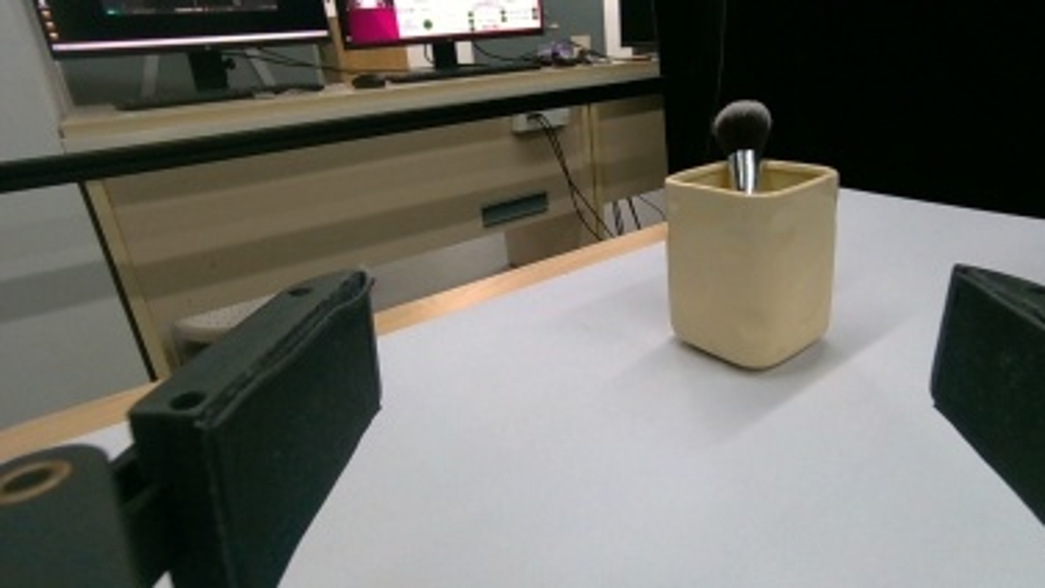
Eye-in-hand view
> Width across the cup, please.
around 3.8 inches
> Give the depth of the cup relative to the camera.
around 12.8 inches
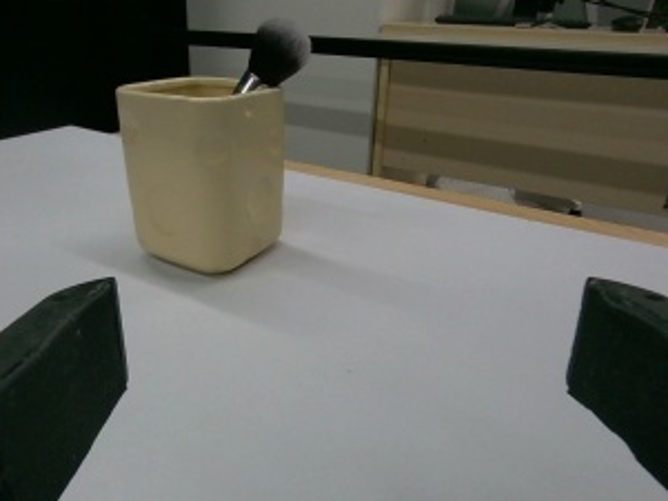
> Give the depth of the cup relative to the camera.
around 10.6 inches
